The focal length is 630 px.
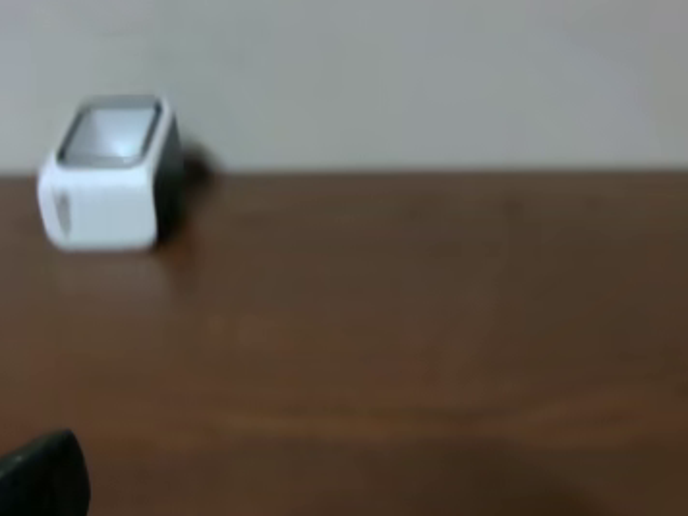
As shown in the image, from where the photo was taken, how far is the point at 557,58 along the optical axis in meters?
0.530

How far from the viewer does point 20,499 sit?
81mm

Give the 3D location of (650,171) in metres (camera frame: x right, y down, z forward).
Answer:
(0.292, -0.083, 0.573)

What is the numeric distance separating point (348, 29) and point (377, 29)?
0.97 inches

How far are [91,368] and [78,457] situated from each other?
1.004 feet

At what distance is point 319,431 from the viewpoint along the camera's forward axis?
1.062 feet

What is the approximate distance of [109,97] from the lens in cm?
59.0

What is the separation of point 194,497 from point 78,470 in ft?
0.712

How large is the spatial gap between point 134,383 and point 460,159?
359mm

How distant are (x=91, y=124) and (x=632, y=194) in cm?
45.7

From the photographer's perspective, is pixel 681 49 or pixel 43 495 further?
pixel 681 49

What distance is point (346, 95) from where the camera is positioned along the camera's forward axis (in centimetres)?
56.7

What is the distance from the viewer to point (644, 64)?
20.70 inches

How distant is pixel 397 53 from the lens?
0.541 metres

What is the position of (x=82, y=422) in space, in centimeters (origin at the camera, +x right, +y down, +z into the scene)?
(-13.7, 8.7, 34.3)

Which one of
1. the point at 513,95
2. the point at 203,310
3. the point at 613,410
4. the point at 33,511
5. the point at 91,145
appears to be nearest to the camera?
the point at 33,511

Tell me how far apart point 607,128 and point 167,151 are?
386 millimetres

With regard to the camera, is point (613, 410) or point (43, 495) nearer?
point (43, 495)

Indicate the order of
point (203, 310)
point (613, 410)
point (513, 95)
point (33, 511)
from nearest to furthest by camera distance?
point (33, 511) < point (613, 410) < point (203, 310) < point (513, 95)

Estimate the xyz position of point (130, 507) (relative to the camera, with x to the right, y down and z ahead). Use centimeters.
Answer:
(-9.6, 11.4, 29.4)

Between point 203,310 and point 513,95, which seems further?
point 513,95

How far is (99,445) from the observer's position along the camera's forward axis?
32.8cm

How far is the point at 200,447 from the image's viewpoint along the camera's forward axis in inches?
12.65
